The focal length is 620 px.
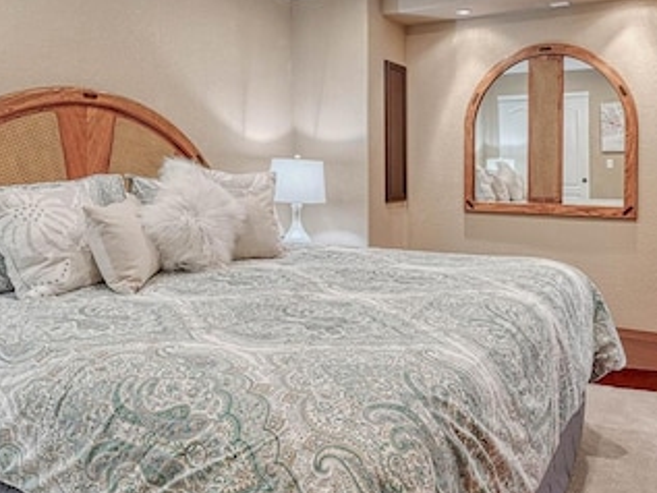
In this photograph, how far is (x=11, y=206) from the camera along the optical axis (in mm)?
2323

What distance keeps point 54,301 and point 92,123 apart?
47.6 inches

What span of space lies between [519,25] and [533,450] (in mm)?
3615

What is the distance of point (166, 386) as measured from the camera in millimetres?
1327

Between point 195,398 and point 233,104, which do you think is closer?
point 195,398

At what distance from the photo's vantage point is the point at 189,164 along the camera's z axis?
3194 millimetres

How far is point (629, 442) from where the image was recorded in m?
2.83

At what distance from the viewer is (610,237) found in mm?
4234

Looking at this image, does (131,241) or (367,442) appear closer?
(367,442)

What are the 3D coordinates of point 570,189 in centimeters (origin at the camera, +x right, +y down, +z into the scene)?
(175, -42, 433)

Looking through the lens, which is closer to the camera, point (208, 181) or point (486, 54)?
point (208, 181)

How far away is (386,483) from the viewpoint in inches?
42.4

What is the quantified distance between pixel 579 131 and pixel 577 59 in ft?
1.68

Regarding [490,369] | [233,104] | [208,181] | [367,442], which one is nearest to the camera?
[367,442]

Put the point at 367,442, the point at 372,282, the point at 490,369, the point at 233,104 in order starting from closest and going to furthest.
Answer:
the point at 367,442 < the point at 490,369 < the point at 372,282 < the point at 233,104

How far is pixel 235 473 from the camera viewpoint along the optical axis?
1143mm

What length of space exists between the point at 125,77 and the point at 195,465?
2.63 m

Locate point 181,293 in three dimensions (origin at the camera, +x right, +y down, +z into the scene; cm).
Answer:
(-53, 16, 227)

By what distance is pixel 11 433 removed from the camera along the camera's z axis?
5.04 feet

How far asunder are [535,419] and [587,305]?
1006 mm

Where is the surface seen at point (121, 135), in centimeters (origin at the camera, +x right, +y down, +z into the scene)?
(-106, -58, 319)

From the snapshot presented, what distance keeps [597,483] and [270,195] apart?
195cm

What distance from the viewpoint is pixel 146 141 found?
3.33 metres
